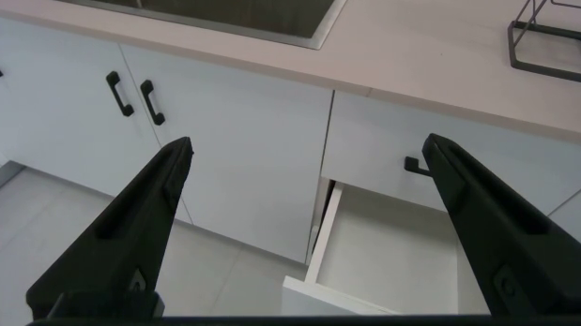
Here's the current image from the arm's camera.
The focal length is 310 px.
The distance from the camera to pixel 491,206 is 3 inches.
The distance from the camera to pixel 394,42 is 20 inches.
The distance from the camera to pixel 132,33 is 20 inches.
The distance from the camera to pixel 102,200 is 43 inches.
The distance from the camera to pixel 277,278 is 37 inches.
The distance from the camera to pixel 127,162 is 32 inches.
